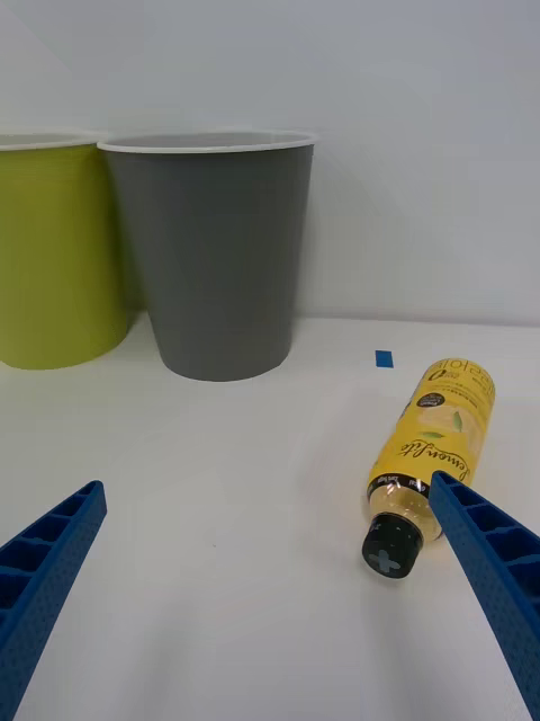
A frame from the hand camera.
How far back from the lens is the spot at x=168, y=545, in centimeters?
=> around 30.1 cm
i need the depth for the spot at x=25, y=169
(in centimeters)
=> around 36.7 cm
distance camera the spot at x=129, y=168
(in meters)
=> around 0.356 m
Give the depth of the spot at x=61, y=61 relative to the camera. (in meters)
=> around 0.486 m
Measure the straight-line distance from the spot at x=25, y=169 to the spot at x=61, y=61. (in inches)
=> around 8.3 in
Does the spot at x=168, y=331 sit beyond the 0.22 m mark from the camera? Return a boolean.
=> true
